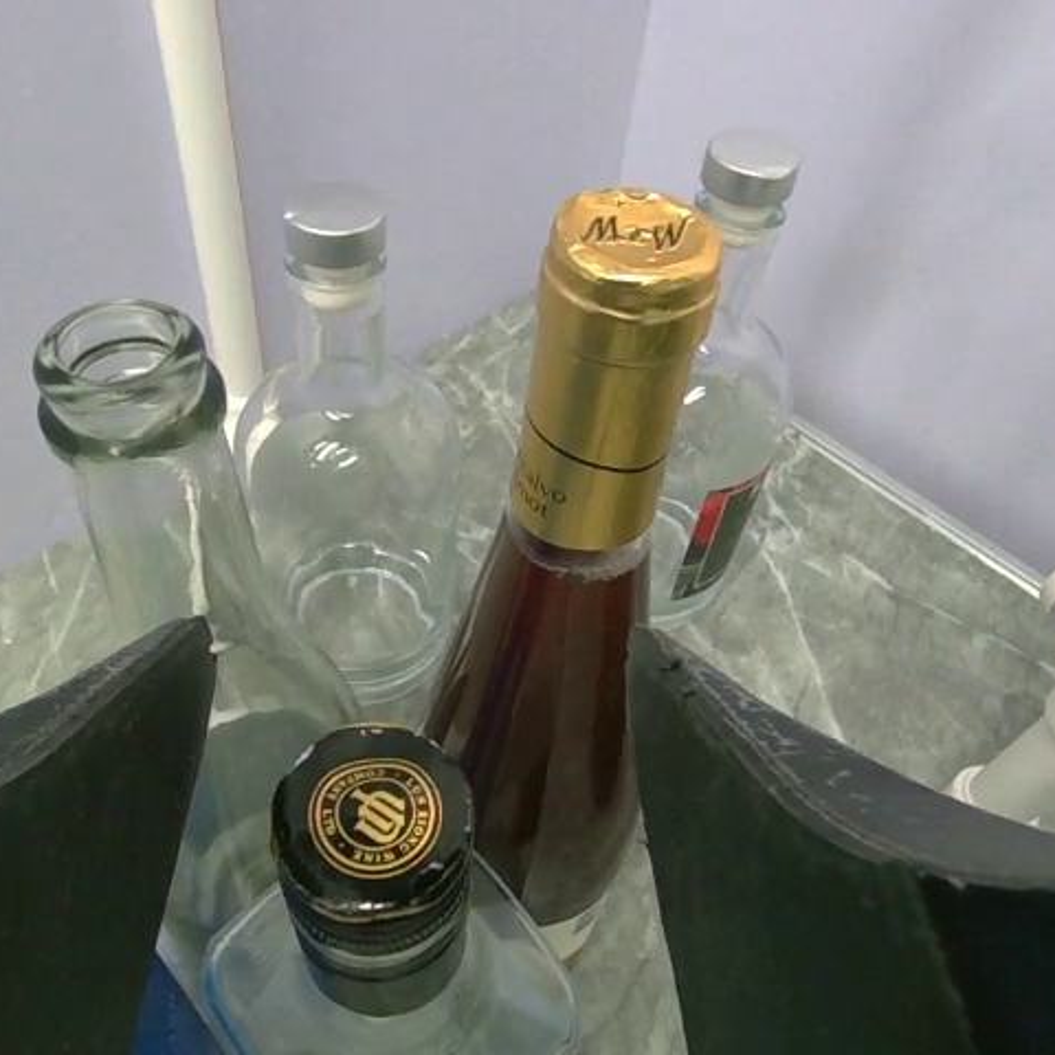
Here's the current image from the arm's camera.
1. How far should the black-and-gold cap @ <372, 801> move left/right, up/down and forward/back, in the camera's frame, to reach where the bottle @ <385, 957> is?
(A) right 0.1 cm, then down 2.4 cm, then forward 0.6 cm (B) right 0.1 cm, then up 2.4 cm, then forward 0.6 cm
(A) right 0.1 cm, then down 2.4 cm, then forward 0.6 cm
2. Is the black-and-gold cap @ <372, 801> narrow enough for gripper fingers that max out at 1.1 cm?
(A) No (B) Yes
(A) No
